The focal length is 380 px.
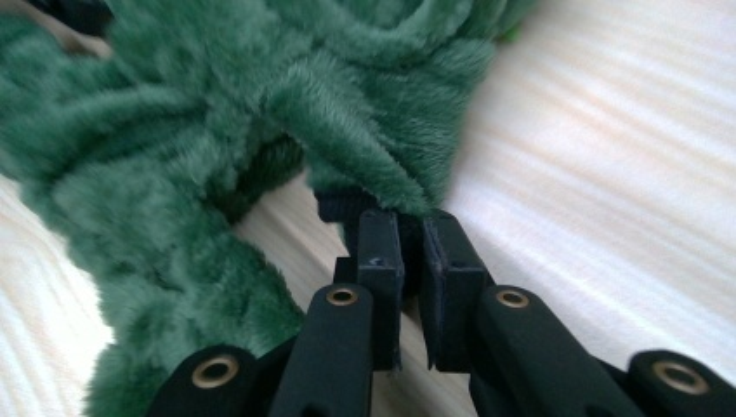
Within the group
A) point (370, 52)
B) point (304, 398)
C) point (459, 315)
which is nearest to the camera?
point (304, 398)

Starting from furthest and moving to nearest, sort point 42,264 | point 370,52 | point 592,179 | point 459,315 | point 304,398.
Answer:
point 42,264, point 592,179, point 370,52, point 459,315, point 304,398

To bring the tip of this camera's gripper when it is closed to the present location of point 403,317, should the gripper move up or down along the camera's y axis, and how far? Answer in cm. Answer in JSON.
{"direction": "down", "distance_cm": 2.0}

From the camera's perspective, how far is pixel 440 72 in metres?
0.10

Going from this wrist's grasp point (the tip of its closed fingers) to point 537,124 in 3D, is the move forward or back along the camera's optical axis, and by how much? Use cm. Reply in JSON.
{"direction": "forward", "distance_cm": 2.4}

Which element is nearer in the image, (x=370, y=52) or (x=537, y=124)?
(x=370, y=52)

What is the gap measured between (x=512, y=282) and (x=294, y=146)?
8.2 cm

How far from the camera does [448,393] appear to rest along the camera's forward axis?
0.11 metres

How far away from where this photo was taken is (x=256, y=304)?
0.09m

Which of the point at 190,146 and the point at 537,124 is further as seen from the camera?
the point at 537,124

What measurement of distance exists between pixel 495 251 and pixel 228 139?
0.09 meters

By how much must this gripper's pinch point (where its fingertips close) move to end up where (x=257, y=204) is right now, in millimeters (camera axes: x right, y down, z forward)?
(-48, -10, 24)

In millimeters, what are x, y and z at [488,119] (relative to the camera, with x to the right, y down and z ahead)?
(46, -34, 141)

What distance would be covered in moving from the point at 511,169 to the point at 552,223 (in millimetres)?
23

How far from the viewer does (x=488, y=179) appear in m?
0.13

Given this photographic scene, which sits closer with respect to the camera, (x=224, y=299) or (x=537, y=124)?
(x=224, y=299)

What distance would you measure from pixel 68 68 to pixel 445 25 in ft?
0.41

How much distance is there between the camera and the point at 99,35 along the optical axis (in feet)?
0.53

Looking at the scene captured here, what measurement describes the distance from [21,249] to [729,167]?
25.7 cm

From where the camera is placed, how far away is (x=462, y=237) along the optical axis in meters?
0.09

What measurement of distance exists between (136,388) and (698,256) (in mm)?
156

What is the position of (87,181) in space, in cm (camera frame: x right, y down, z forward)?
(-7.8, -0.8, 10.4)

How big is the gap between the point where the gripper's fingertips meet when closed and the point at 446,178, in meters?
0.03

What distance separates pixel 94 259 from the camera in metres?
0.10

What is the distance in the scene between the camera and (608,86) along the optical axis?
0.14 m

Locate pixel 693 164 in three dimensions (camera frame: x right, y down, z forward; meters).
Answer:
(0.107, -0.015, 0.122)

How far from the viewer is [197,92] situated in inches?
4.30
